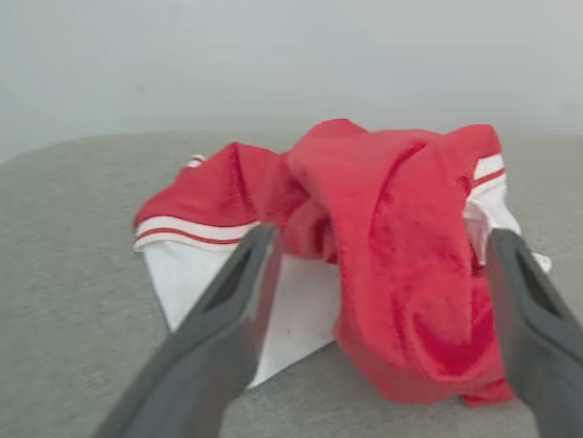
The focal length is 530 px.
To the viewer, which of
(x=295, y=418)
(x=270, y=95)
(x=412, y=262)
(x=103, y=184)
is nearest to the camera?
(x=412, y=262)

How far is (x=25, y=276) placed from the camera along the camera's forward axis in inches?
11.25

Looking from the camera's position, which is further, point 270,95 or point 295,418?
point 270,95

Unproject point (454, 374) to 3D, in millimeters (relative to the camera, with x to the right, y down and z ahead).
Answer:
(52, 50, 164)

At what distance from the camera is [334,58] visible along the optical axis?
660 mm

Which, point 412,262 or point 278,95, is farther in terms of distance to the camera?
point 278,95

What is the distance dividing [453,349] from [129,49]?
1.743 ft

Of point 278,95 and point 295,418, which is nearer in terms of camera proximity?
point 295,418

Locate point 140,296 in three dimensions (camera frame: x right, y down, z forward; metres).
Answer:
(-0.073, 0.038, 0.276)

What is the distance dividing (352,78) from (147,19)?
9.93 inches

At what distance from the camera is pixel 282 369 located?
0.228 meters

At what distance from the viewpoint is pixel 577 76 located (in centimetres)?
77.5

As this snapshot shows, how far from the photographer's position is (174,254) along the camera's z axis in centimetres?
28.0

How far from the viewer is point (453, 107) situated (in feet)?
2.459

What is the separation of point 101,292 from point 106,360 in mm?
43

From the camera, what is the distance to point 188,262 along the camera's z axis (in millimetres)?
276

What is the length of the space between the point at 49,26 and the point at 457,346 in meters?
0.540

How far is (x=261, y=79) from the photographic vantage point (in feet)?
2.147

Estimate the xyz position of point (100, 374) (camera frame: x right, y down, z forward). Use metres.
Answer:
(-0.081, 0.067, 0.244)

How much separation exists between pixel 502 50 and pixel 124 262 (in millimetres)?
625

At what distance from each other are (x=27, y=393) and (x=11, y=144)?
458 mm

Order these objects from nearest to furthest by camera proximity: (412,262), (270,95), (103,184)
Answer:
(412,262) → (103,184) → (270,95)

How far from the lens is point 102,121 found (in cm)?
63.3
